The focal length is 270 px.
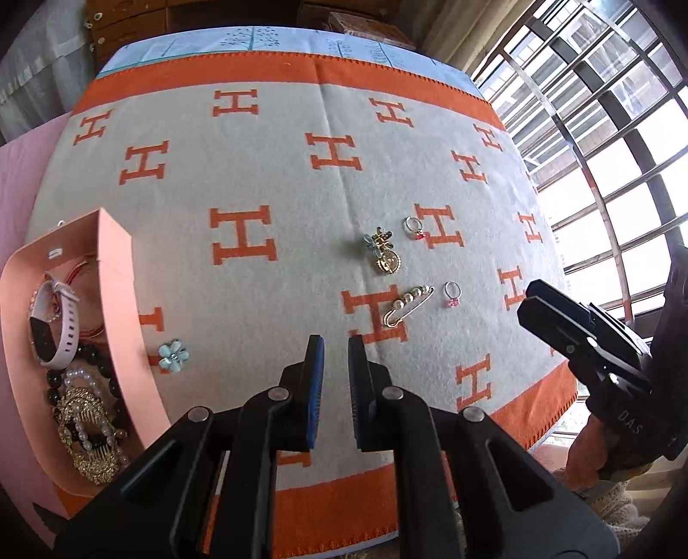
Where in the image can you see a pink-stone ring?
[452, 296]

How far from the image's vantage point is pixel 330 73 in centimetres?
26.0

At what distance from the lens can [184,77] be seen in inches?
8.07

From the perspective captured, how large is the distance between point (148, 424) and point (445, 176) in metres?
0.331

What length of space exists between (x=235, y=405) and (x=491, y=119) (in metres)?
0.523

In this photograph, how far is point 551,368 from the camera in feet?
0.769

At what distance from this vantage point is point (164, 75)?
199 millimetres

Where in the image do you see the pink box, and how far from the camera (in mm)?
[116, 275], 121 mm

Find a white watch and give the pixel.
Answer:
(52,327)

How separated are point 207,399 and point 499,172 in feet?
1.339

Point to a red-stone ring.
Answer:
(414, 227)

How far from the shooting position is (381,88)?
276 mm

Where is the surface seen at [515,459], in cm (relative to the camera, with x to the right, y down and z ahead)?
(4.5, 4.9, 4.2)

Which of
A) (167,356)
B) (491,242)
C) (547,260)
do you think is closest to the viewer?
(167,356)

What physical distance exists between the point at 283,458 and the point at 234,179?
0.211m

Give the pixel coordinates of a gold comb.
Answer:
(97, 468)

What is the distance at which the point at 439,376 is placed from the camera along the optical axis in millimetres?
191

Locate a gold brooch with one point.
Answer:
(384, 252)

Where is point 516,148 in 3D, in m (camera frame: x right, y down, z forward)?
(0.310, -0.209, 0.343)

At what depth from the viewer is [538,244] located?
0.283 meters

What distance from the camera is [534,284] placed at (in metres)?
0.144

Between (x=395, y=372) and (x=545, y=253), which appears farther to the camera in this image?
(x=545, y=253)

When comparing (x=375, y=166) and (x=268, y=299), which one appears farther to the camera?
(x=375, y=166)
